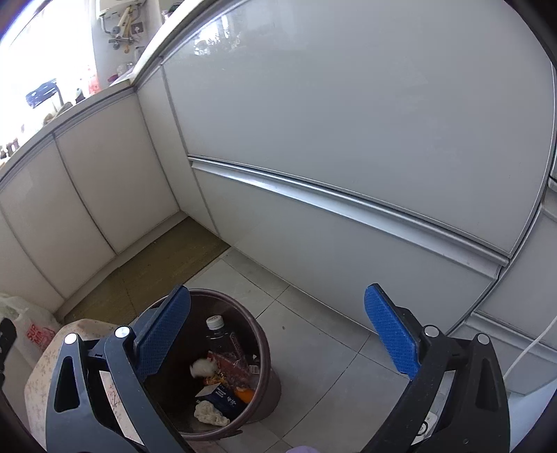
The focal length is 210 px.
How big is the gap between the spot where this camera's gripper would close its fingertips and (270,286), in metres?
0.57

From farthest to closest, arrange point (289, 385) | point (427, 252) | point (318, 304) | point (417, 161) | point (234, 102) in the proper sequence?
1. point (318, 304)
2. point (289, 385)
3. point (234, 102)
4. point (427, 252)
5. point (417, 161)

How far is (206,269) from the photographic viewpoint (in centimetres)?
77.9

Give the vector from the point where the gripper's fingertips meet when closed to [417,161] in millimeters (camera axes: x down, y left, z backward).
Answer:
(-102, -139, -47)

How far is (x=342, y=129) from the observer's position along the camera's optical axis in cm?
21.9

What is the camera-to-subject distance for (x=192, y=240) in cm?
93.5

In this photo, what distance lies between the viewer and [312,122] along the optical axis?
24.0 centimetres

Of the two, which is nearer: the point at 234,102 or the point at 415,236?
the point at 415,236

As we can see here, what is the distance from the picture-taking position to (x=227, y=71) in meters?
0.28

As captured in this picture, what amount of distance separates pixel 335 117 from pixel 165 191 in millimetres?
925

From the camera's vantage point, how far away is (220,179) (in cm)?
50.4

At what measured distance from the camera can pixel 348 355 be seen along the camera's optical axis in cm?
45.4

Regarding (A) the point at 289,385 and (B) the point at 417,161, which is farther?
(A) the point at 289,385

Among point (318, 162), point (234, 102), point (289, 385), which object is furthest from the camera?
point (289, 385)

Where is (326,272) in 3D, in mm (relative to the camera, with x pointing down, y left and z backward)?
(88, -93, -409)

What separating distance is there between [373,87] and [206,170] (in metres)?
0.46

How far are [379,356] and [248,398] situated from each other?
13.03 inches

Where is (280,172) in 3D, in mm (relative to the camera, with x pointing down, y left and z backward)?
(-87, -3, -335)

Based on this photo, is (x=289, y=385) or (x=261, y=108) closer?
(x=261, y=108)

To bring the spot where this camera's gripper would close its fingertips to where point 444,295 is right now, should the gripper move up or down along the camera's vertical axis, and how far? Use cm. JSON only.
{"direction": "down", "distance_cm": 6.0}

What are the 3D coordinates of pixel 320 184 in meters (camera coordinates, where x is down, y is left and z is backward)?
(-0.060, -0.058, -0.289)

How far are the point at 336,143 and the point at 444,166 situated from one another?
0.420ft

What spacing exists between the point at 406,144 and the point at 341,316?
49.8 centimetres

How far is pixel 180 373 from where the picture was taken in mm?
361

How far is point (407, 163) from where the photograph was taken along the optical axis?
186mm

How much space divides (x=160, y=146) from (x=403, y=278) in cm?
88.8

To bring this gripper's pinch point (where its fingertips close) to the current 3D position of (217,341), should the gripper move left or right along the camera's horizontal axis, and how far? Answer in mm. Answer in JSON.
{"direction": "left", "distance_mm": 116}
